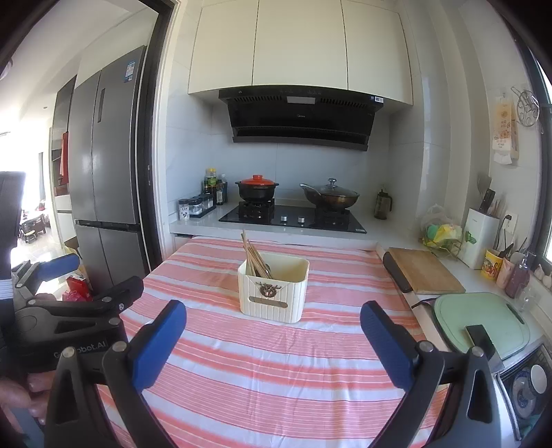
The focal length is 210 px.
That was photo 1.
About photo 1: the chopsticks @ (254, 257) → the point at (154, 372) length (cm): 50
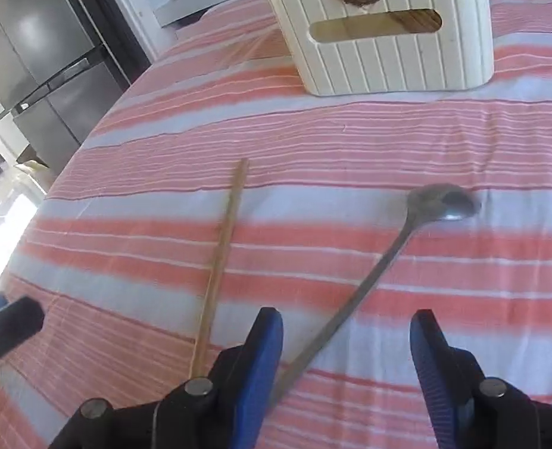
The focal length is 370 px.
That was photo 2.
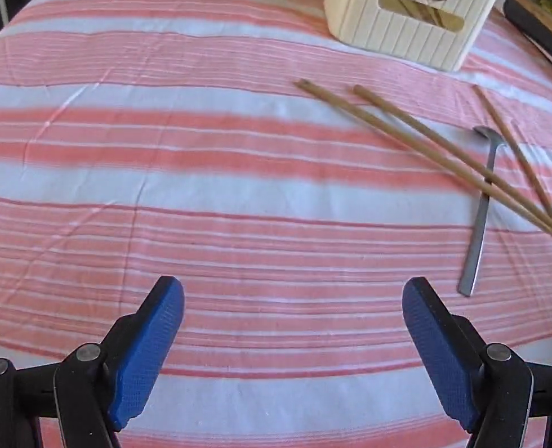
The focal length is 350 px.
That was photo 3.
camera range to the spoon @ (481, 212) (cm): 21
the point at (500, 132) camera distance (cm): 28
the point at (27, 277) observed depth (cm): 14
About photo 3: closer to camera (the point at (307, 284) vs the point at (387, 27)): point at (307, 284)
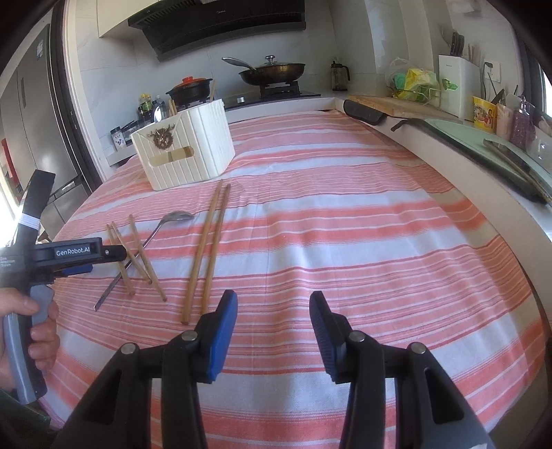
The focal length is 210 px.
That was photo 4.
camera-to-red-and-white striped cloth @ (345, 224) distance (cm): 20
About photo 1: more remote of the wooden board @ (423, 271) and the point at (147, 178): point at (147, 178)
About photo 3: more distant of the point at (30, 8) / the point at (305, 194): point at (30, 8)
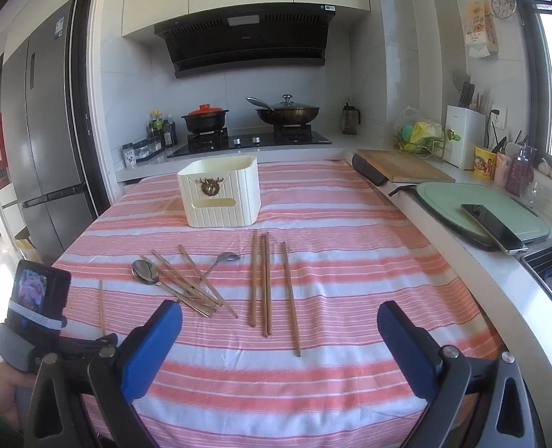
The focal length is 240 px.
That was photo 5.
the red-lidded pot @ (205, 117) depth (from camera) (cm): 104
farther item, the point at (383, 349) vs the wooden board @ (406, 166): wooden board @ (406, 166)
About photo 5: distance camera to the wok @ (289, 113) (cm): 100
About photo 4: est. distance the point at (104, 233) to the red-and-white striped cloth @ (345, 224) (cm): 37
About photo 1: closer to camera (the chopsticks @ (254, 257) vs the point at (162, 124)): chopsticks @ (254, 257)
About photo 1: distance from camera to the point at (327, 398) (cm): 30
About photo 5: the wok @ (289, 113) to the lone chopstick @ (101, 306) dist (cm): 102
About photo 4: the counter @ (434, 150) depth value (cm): 23
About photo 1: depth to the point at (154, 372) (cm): 7
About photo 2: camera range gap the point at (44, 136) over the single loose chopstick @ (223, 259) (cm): 108
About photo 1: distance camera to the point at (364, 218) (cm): 125
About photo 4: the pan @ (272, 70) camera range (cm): 70
